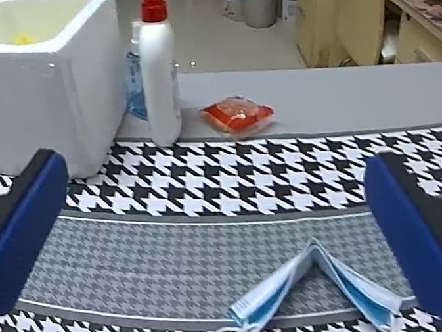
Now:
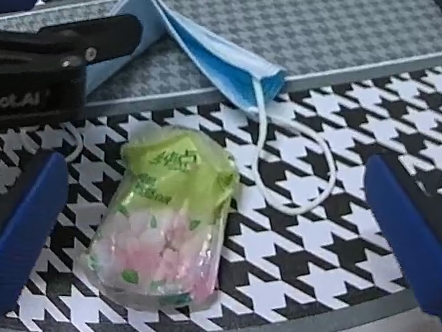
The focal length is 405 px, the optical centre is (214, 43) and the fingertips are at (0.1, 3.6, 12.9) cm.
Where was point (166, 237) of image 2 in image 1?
out of view
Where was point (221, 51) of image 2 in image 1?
[363, 288]
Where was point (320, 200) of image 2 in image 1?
out of view
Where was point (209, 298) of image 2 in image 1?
out of view
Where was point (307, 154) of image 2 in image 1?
out of view
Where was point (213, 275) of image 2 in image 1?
out of view
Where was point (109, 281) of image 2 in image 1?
out of view
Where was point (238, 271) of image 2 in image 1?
out of view
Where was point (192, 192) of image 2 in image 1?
out of view
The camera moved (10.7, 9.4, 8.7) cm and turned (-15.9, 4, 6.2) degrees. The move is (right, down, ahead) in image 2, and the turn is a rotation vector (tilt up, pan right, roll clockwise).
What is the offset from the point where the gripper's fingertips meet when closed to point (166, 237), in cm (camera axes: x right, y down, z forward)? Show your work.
In image 1: out of view, so can't triangulate
Estimated depth ≈ 13.7 cm
Right of the camera ≈ -1.8 cm
Down from the camera ≈ 7.2 cm
Offset = (right, down, depth) - fingertips = (-1.8, 7.2, 13.7) - (0.1, 3.6, 12.9) = (-1.9, 3.6, 0.8) cm
If I closed now, would that point be between the fingertips? no
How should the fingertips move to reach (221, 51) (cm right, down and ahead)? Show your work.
In image 1: (363, 288)
Lens distortion: too large to triangulate
Estimated depth ≈ 20.5 cm
Right of the camera = (x - centre x) * depth / focal length = (221 - 214) * 20.5 / 405 = 0.4 cm
Down from the camera = (y - centre y) * depth / focal length = (51 - 43) * 20.5 / 405 = 0.4 cm
Offset = (right, down, depth) - fingertips = (0.4, 0.4, 20.5) - (0.1, 3.6, 12.9) = (0.3, -3.2, 7.6) cm
If I closed now, would that point be between the fingertips? no
